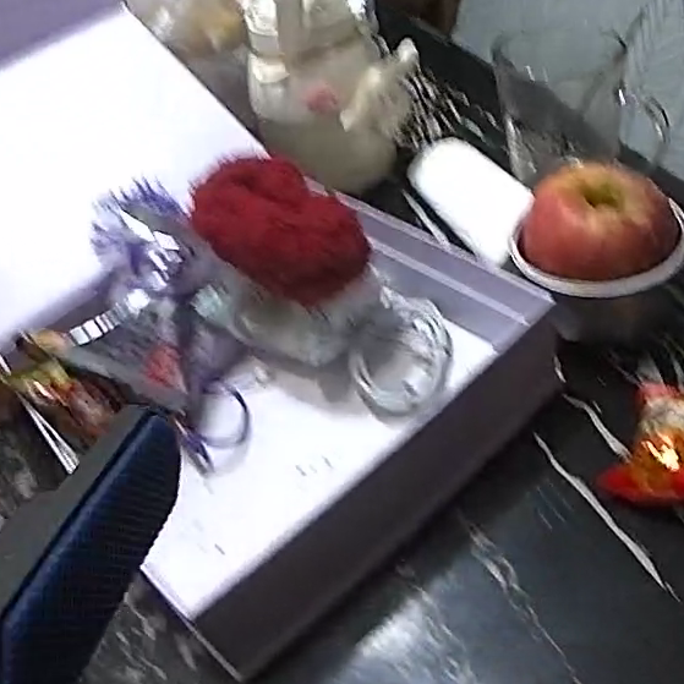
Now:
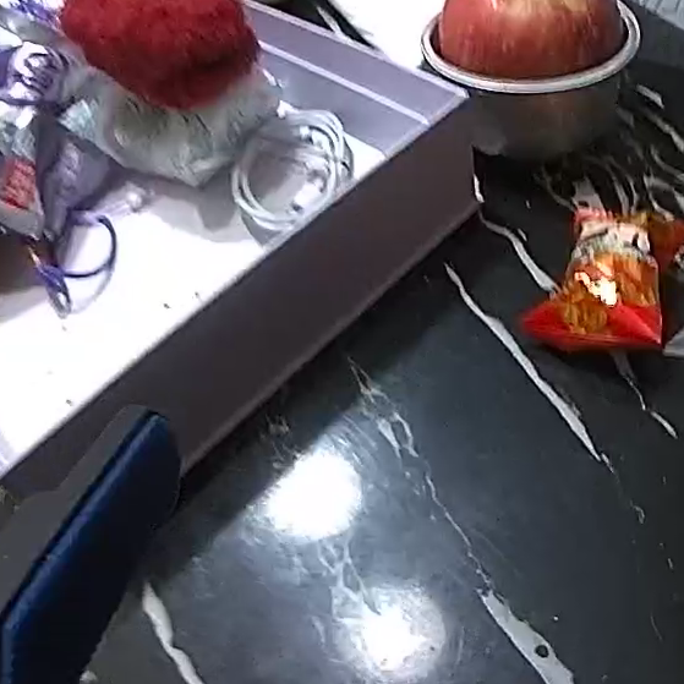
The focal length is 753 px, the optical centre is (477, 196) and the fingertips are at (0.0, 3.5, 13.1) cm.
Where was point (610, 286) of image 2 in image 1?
[672, 455]
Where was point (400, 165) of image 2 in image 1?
[502, 365]
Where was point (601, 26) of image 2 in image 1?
[660, 235]
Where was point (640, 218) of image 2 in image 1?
out of view
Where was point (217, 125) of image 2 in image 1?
[336, 316]
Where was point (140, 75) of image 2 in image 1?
[273, 278]
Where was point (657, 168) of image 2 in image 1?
out of view
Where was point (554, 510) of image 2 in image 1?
[631, 628]
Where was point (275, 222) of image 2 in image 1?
[391, 400]
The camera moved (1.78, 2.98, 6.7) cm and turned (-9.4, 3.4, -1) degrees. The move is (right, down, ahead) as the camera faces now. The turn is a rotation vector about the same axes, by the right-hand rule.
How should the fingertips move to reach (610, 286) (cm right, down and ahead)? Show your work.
In image 1: (672, 455)
Lens distortion: too large to triangulate
Depth by eye ≈ 25.0 cm
Right of the camera = (x − centre x) × depth ÷ focal length = (610 − 477) × 25.0 ÷ 753 = 4.4 cm
Down from the camera = (y − centre y) × depth ÷ focal length = (286 − 196) × 25.0 ÷ 753 = 3.0 cm
From the fingertips = (right, down, depth) − fingertips = (4.4, 3.0, 25.0) − (0.0, 3.5, 13.1) = (4.4, -0.5, 11.9) cm
Is that point where the fingertips would close? no
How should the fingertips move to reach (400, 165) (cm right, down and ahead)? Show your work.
In image 1: (502, 365)
Lens distortion: small
With the camera's turn undone = (502, 365) rotated by (9.4, -3.4, 1) degrees = (455, 239)
Disparity in y = 239 − 165 = 74 px
Pixels from centre = 239 − 196 = 43 px
Depth = (focal length × move down − pixels from centre × move ahead) ÷ disparity = (753 × 2.98 − 43 × 6.7) ÷ 74 = (2243.94 − 288.1) ÷ 74 = 1955.84 ÷ 74 = 26.4 cm
Right of the camera = (x − centre x) × depth ÷ focal length = (400 − 477) × 26.4 ÷ 753 = -2.7 cm
Down from the camera = (y − centre y) × depth ÷ focal length = (165 − 196) × 26.4 ÷ 753 = -1.1 cm
From the fingertips = (right, down, depth) − fingertips = (-2.7, -1.1, 26.4) − (0.0, 3.5, 13.1) = (-2.7, -4.6, 13.3) cm
Is that point where the fingertips would close? no
